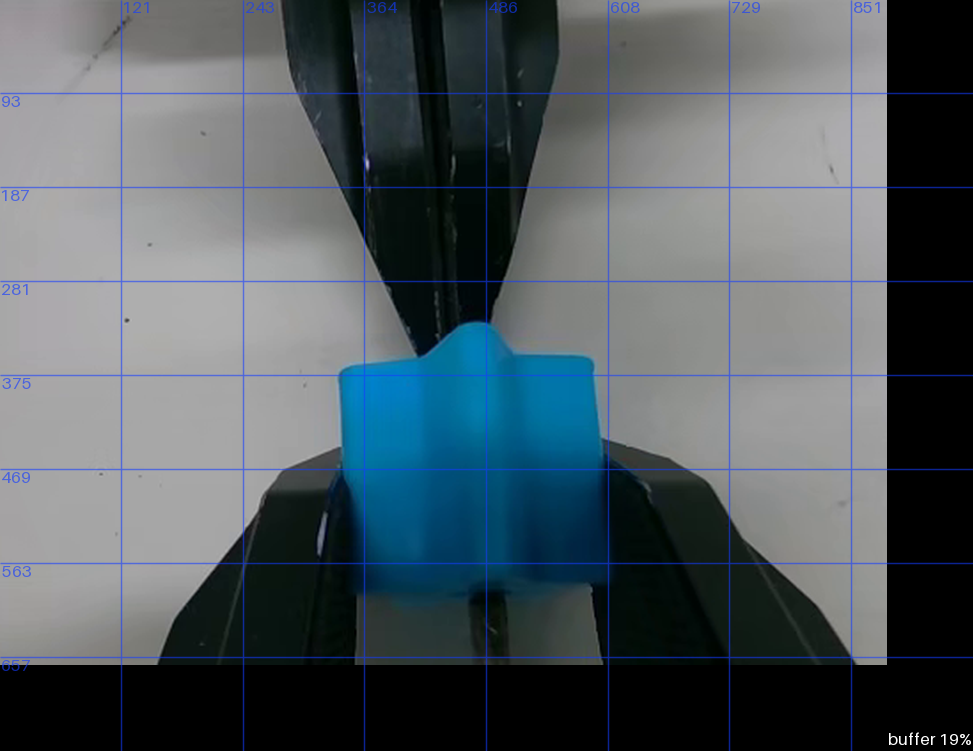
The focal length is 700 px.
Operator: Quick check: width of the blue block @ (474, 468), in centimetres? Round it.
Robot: Roughly 3 cm.
